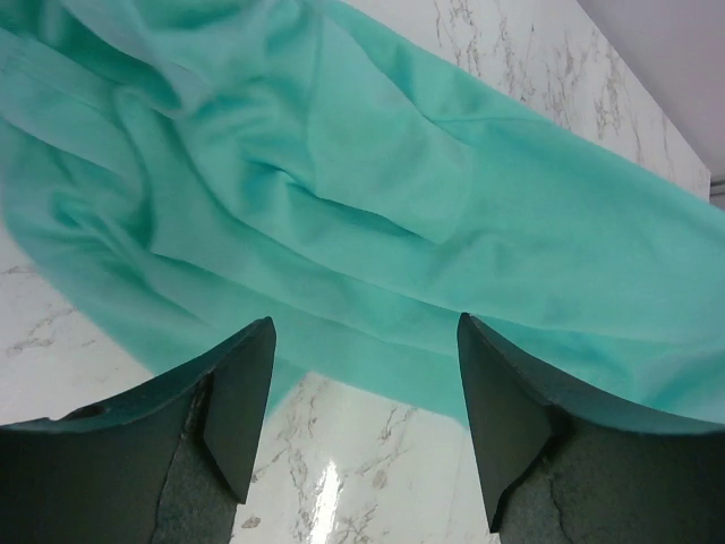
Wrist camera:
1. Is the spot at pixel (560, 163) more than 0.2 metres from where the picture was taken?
yep
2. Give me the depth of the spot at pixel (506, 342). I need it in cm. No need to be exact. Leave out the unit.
12
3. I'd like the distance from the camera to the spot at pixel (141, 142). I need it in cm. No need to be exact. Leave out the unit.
21
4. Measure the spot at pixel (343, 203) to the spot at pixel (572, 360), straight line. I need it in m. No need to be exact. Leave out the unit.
0.21
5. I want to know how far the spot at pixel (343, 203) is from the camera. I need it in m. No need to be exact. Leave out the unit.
0.25
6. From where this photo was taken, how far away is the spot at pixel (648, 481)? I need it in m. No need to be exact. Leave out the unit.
0.05
